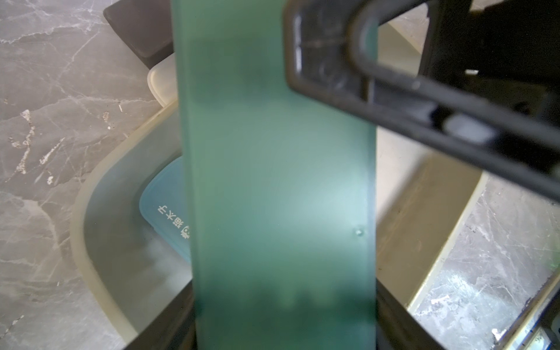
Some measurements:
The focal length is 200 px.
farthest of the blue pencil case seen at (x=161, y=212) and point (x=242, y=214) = The blue pencil case seen at (x=161, y=212)
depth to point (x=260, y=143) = 2.6 inches
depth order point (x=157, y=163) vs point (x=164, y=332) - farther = Point (x=157, y=163)
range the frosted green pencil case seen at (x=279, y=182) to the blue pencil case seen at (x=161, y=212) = 6.3 inches
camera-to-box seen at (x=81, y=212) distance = 5.4 inches
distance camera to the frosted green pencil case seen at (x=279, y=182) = 2.6 inches
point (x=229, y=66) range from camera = 2.5 inches
